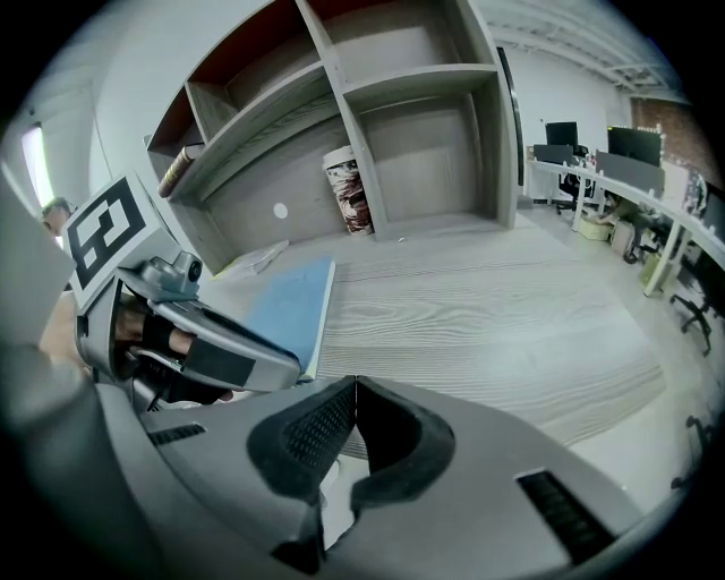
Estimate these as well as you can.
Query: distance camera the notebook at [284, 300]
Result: 25cm.
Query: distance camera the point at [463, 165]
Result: 30cm.
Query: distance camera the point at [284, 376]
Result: 11cm.
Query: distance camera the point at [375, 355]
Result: 14cm.
